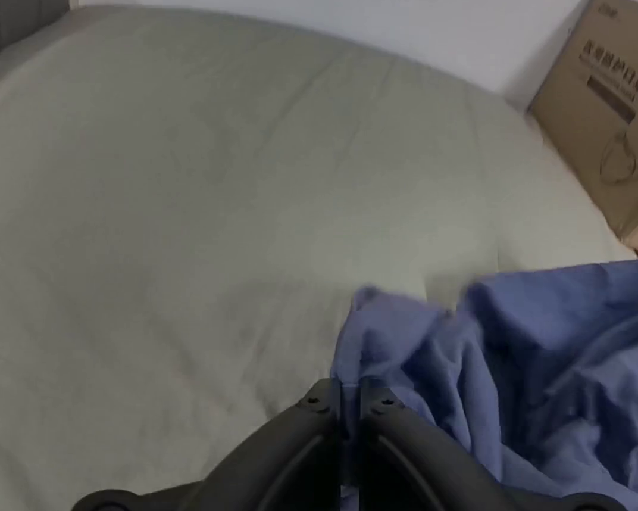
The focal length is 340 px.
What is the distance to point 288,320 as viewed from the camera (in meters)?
0.269

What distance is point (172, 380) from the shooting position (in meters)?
0.218

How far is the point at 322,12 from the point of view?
761 millimetres

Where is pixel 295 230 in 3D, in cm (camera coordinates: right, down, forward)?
(-2.3, -2.4, 32.7)

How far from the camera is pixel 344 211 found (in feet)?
1.179

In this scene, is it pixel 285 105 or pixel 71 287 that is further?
pixel 285 105

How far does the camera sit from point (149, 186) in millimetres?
318

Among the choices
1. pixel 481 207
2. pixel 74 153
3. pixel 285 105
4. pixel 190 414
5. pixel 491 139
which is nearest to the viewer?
pixel 190 414

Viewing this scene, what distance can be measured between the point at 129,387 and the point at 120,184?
20.5 centimetres

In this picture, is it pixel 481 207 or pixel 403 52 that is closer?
pixel 481 207

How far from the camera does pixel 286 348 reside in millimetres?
254

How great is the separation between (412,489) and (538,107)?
115.5cm

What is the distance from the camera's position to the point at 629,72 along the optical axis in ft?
1.599

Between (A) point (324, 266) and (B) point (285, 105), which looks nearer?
(A) point (324, 266)

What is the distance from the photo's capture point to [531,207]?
0.478 m

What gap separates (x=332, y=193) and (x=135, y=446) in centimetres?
30.7

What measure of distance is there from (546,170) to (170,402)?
762 millimetres

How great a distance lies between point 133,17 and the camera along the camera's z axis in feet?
2.080

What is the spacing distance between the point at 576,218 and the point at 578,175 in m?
0.264

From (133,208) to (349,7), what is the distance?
31.70 inches

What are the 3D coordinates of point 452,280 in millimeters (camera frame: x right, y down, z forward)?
(139, 28, 336)

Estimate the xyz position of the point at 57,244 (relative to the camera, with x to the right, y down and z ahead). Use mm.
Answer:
(-239, -6, 251)

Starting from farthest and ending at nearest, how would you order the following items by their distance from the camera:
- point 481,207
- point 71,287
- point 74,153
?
1. point 481,207
2. point 74,153
3. point 71,287
